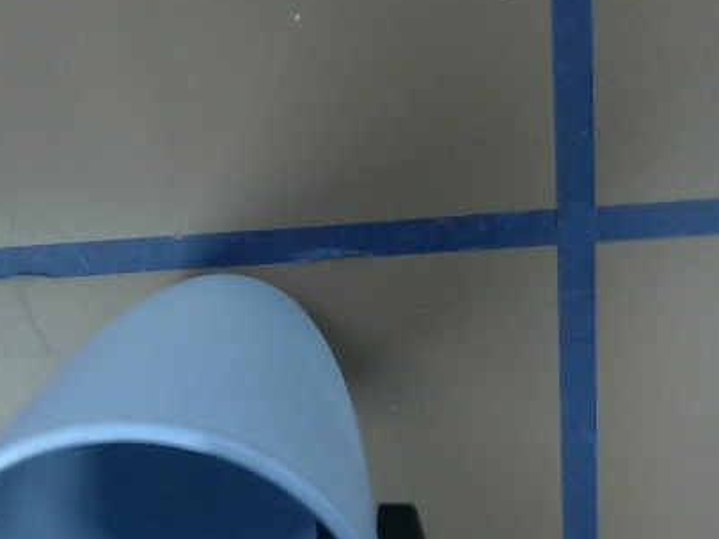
Let me know the depth of point (x=430, y=263).
Answer:
8.7 in
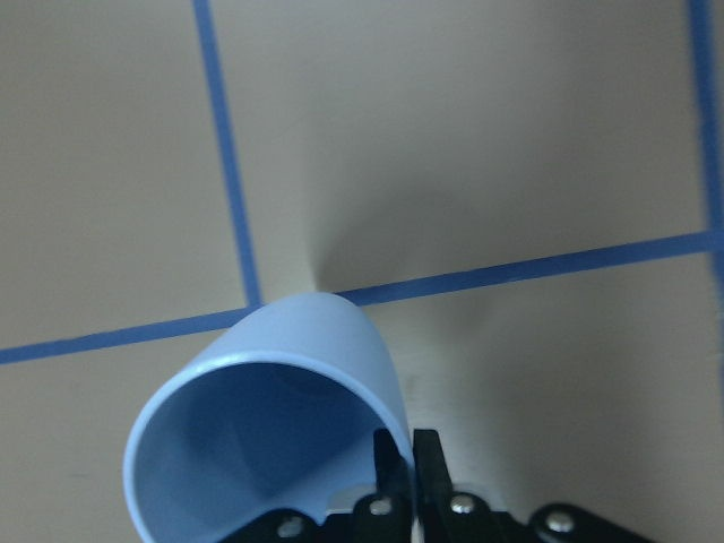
Let me know the depth of point (x=602, y=140).
Answer:
10.8 in
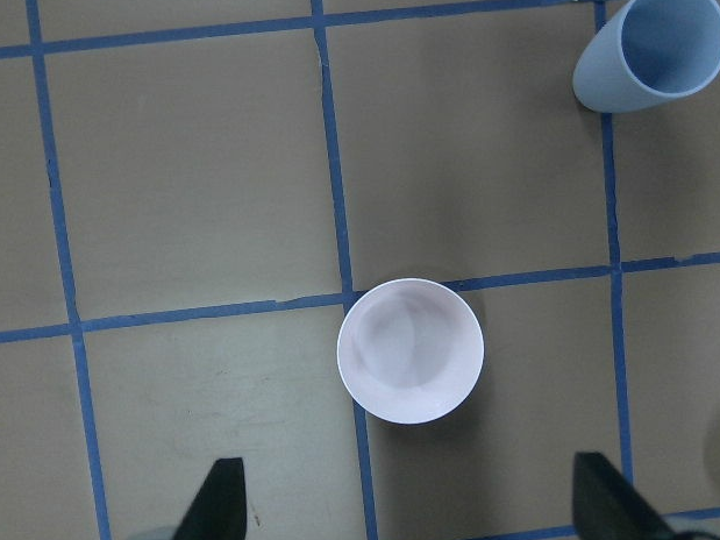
Let me know the depth of point (x=250, y=483).
Answer:
18.9 in
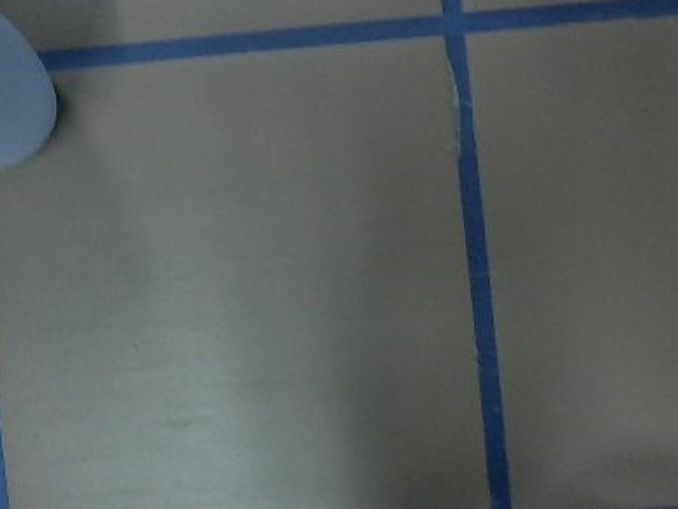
Let me know the depth of point (x=32, y=0).
Answer:
15.2 in
